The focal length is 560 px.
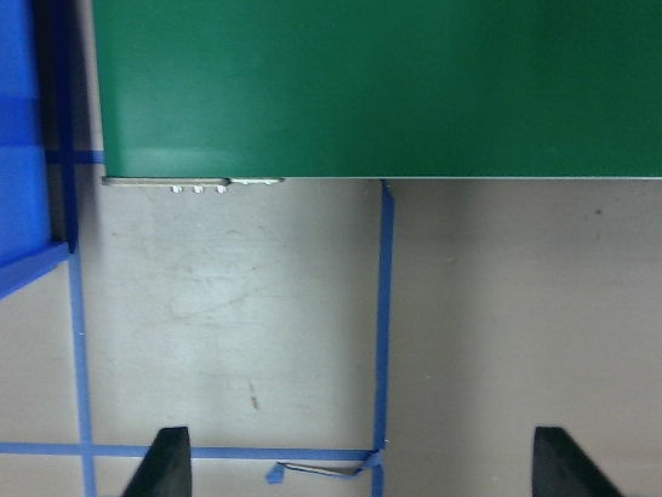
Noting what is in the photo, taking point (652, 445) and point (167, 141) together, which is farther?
point (652, 445)

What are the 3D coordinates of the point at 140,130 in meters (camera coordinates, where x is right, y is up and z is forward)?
(-0.117, 0.072, 0.340)

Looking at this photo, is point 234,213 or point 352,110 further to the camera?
point 234,213

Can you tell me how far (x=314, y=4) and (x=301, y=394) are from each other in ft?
0.954

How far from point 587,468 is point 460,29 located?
0.907 ft

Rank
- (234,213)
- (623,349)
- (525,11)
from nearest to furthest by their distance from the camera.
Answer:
(525,11)
(234,213)
(623,349)

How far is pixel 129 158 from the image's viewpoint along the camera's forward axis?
34.3 centimetres

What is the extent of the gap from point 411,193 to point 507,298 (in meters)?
0.113

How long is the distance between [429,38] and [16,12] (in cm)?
27.0

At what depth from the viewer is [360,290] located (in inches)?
17.24

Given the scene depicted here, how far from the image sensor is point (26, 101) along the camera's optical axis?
379 mm

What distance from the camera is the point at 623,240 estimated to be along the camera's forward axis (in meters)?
0.434

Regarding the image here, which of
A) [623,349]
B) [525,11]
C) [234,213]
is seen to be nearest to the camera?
[525,11]

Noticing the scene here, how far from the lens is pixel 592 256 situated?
0.436 meters

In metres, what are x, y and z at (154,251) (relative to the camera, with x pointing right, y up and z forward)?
(-0.135, -0.002, 0.428)

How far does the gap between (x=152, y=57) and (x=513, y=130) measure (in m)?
0.223

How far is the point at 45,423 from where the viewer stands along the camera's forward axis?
455 mm

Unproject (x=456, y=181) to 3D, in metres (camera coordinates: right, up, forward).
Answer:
(0.094, 0.050, 0.422)

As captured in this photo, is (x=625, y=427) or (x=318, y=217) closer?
(x=318, y=217)

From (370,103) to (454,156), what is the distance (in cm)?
6.1

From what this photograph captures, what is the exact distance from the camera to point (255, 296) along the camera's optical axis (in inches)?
17.22

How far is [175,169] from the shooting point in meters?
0.345

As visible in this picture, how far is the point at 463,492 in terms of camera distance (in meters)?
0.475
